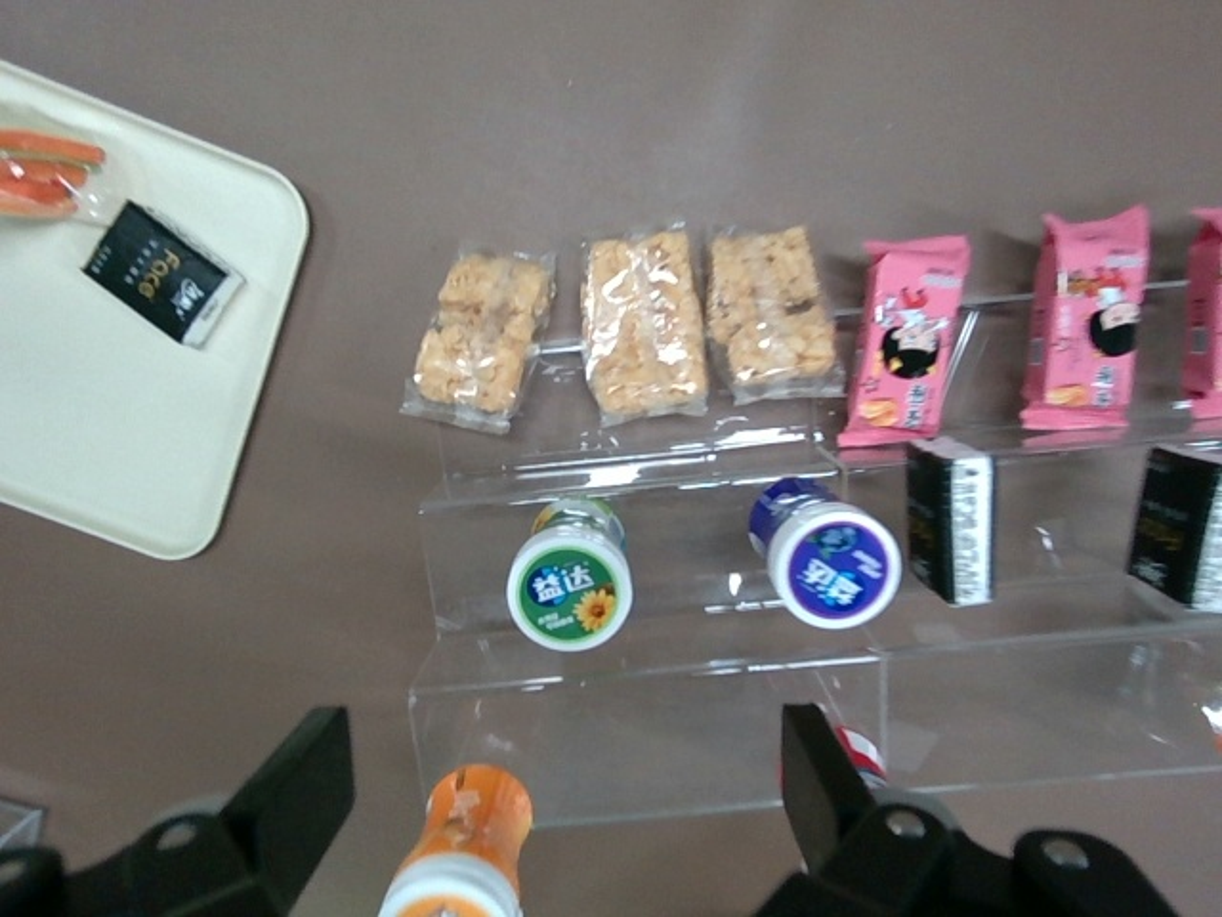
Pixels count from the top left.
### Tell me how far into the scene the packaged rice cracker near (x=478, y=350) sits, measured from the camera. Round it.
around 17in

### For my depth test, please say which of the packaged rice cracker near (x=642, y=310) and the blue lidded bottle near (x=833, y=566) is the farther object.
the packaged rice cracker

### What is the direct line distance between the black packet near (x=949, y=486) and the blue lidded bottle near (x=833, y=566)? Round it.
around 3in

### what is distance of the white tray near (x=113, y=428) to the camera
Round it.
around 19in

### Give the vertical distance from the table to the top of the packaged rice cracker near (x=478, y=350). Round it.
around 2in

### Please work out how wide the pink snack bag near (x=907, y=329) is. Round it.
around 2in

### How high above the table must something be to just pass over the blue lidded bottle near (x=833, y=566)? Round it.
around 7in

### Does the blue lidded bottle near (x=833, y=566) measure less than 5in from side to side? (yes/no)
yes

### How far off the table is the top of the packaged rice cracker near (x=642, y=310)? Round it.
around 2in

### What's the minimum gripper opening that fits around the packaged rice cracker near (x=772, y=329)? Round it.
around 3in

